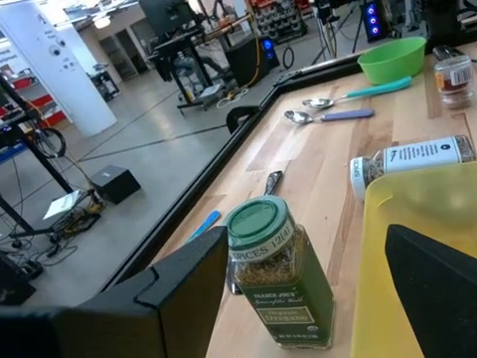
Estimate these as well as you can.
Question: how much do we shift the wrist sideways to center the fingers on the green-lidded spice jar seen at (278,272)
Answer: 0.010m left, roughly.

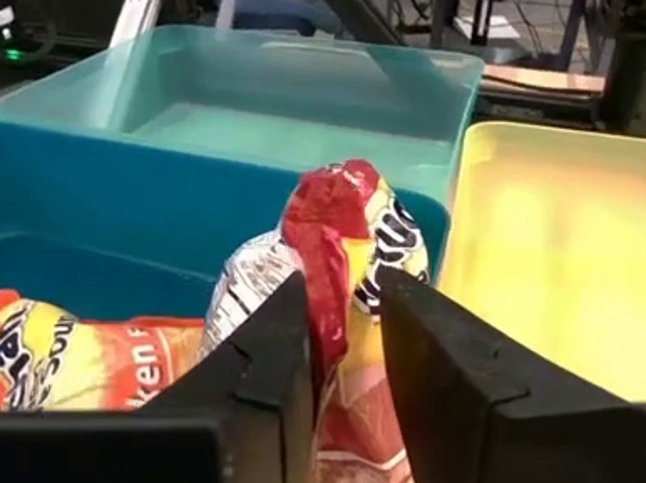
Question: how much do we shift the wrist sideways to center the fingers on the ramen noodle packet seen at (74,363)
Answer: 0.066m left, roughly.

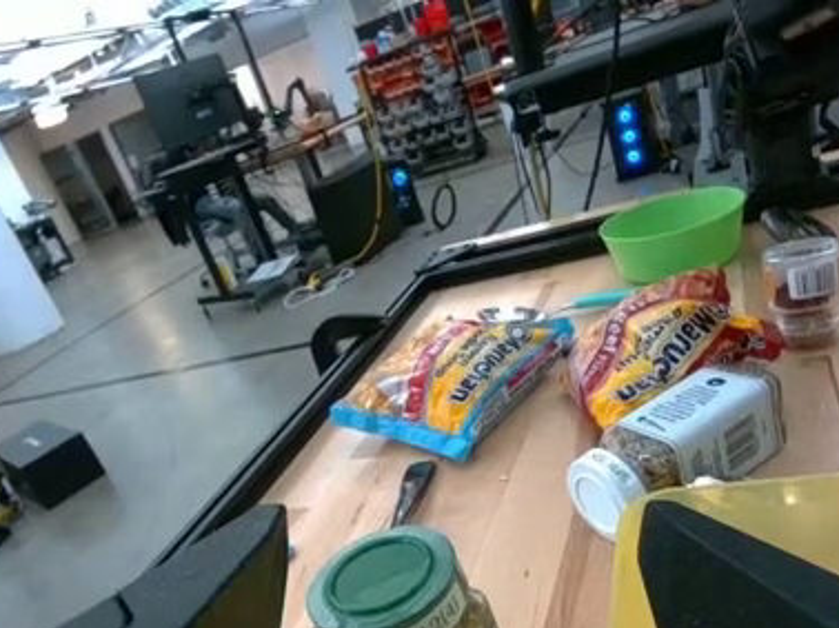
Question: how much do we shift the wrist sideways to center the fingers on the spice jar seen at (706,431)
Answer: 0.129m right, roughly.

